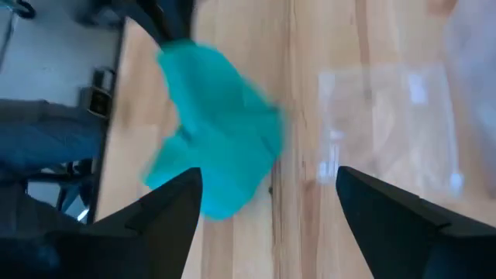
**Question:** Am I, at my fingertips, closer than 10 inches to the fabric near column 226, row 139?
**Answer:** Yes

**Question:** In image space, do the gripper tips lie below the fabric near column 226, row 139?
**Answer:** Yes

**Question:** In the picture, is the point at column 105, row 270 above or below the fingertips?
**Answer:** Below

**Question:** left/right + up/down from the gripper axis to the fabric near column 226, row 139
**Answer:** Left by 1.3 inches, then down by 1.6 inches

